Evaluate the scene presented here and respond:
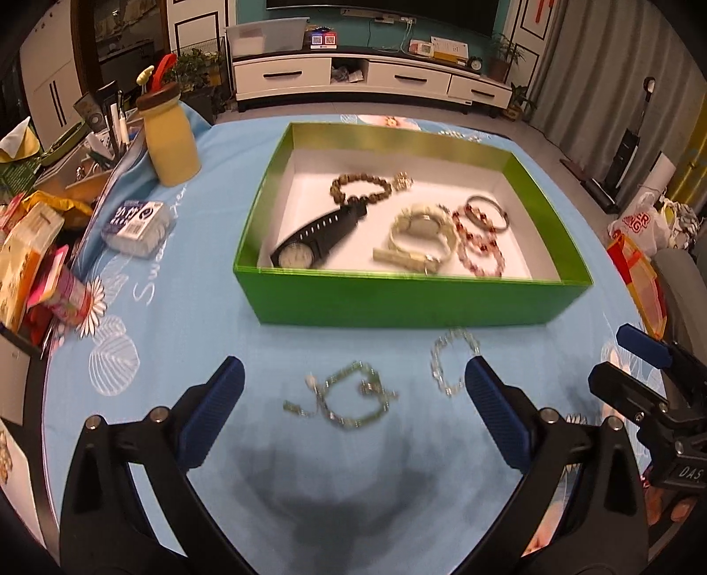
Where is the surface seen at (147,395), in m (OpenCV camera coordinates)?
(-0.165, 0.092, 0.156)

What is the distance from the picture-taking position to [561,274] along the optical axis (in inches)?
7.93

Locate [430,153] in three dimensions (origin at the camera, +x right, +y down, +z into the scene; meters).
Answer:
(0.090, -0.149, 0.287)

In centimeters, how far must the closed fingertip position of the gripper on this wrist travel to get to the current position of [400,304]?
5.7

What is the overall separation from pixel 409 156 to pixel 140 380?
35.7cm

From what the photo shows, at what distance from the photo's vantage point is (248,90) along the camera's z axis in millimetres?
1295

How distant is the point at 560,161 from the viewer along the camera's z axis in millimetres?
1552

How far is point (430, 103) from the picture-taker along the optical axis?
1633mm

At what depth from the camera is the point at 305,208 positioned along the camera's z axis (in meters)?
0.28

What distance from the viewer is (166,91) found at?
0.20 m

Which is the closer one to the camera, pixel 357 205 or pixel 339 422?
pixel 339 422

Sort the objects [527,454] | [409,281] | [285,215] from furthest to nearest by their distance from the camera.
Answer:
1. [285,215]
2. [409,281]
3. [527,454]

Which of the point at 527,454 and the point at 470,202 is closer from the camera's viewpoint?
the point at 527,454

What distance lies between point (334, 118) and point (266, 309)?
37.8cm

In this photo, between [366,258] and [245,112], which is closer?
[366,258]

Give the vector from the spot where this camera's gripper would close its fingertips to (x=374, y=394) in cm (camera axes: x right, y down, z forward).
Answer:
(1.5, 4.6, 5.0)

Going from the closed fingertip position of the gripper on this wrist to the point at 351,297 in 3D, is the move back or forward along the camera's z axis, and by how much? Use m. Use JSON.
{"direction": "forward", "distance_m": 0.036}

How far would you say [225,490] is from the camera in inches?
5.07

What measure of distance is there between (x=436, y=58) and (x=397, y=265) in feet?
6.87

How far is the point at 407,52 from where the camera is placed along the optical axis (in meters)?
1.40

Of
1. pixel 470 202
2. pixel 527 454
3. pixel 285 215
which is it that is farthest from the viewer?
pixel 470 202

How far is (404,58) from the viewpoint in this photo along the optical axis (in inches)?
50.75

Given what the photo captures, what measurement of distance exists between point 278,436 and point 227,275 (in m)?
0.14

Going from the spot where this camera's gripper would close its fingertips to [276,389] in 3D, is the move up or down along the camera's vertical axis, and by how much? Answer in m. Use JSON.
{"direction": "down", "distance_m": 0.042}

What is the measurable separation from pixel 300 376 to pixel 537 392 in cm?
20.2

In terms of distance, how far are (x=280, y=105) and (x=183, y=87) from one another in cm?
70.9

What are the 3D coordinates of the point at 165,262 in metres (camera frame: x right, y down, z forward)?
(-0.192, -0.019, 0.228)
